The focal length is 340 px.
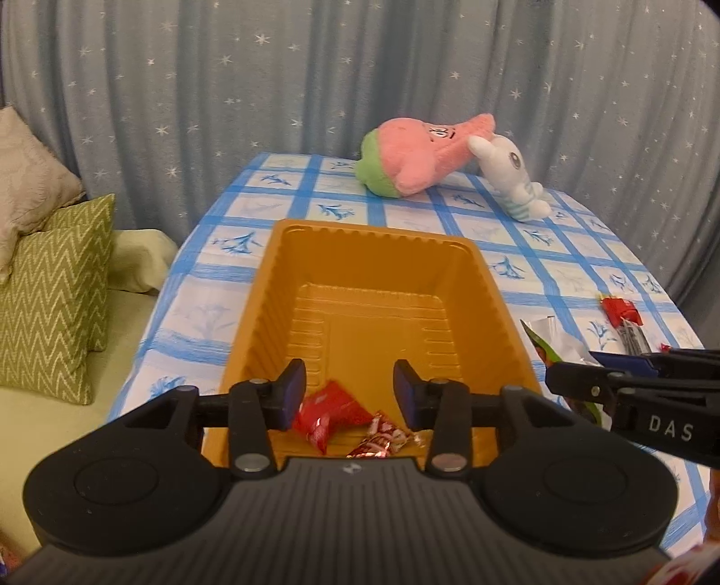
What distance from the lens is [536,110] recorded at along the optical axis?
610 mm

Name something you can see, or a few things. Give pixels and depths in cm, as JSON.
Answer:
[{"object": "orange tray", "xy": [454, 265], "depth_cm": 34.7}, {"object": "red snack packet", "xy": [330, 411], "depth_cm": 21.4}, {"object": "red-and-white candy wrapper", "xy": [381, 441], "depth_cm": 21.4}]

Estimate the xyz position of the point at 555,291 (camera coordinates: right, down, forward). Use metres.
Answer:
(0.276, 0.009, 0.394)

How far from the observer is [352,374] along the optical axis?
0.915ft

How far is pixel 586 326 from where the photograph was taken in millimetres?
347

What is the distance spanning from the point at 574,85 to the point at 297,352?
89.6 cm

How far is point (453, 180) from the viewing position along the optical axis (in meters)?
0.657

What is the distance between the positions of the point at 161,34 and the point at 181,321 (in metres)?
0.669

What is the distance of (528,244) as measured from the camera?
1.583 feet

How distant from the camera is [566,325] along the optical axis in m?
0.346

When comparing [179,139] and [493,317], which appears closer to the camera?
[493,317]

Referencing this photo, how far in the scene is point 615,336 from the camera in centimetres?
33.7

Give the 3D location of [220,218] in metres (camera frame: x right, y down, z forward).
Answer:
(-0.183, -0.094, 0.444)

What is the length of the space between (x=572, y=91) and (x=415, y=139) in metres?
0.553

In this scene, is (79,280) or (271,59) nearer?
(79,280)

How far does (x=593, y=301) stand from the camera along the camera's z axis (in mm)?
386

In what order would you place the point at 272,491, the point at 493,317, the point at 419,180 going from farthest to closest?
the point at 419,180, the point at 493,317, the point at 272,491

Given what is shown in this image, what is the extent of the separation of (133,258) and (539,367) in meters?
0.856
